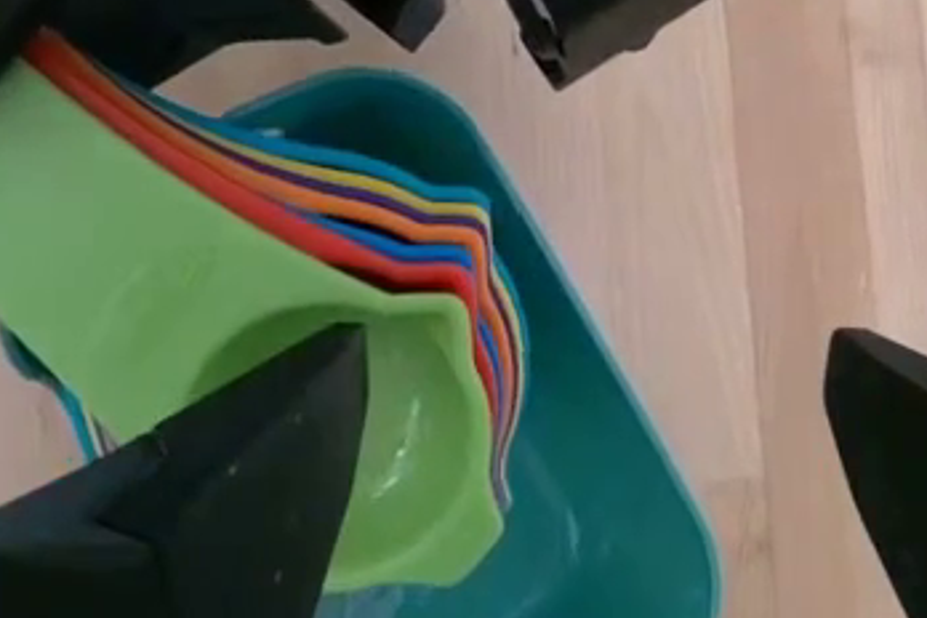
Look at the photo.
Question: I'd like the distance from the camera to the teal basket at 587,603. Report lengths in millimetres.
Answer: 226

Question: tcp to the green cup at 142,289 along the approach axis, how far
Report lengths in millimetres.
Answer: 23

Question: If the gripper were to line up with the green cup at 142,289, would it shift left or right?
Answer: left

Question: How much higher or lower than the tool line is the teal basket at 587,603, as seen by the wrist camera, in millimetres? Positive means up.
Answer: -120

